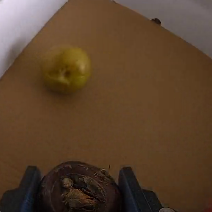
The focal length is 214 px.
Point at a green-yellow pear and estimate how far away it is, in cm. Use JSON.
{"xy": [66, 69], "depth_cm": 18.7}
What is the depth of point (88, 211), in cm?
8.9
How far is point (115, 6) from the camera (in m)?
0.32
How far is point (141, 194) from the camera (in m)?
0.09
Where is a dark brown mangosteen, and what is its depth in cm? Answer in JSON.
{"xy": [79, 206], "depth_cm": 8.9}
